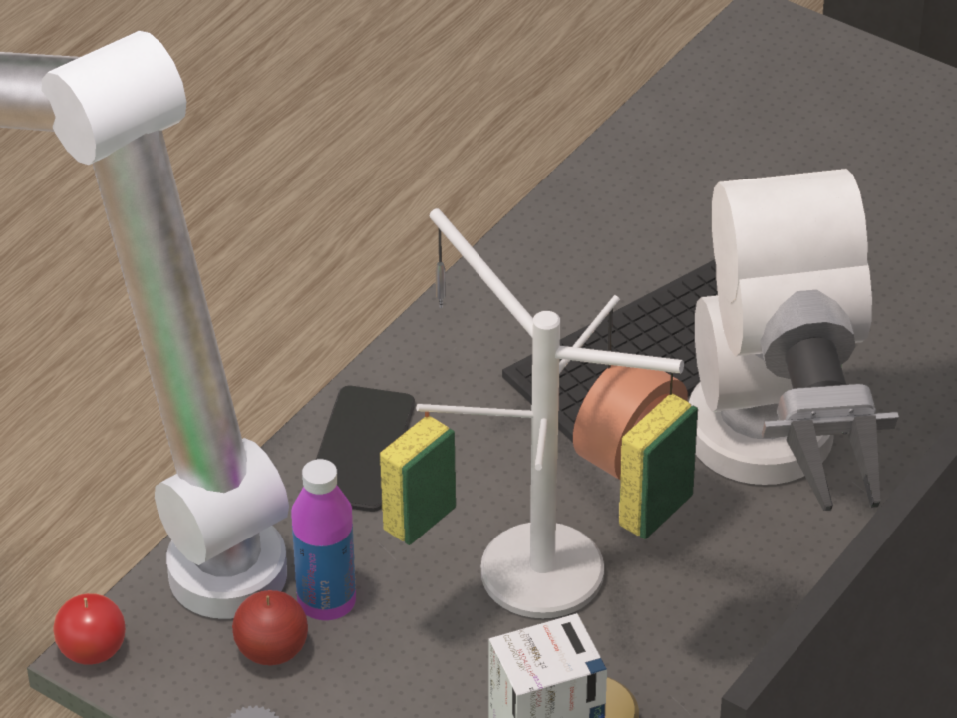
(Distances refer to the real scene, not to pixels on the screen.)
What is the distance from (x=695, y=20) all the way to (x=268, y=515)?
6.444 ft

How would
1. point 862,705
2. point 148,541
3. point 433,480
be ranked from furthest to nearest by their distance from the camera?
point 148,541, point 433,480, point 862,705

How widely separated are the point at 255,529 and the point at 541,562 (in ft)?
0.87

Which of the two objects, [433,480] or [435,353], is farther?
[435,353]

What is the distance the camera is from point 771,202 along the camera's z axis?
2658 millimetres

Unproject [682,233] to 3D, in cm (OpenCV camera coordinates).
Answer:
(21.0, -12.9, 314.0)

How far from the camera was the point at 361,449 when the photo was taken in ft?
9.53

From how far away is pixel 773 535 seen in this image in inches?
111.53

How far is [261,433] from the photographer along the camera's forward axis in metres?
3.88

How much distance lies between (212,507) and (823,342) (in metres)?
0.55

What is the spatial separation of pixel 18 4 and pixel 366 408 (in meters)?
1.78

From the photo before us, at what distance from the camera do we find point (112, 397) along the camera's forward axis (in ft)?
12.88

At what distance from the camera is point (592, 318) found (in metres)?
3.05

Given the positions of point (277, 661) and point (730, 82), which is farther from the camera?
point (730, 82)

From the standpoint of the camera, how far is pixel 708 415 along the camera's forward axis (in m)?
2.90

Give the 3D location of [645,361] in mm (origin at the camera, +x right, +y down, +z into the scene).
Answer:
(140, 2, 2559)

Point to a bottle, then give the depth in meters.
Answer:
(323, 544), 2.689 meters

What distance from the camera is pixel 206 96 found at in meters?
4.37
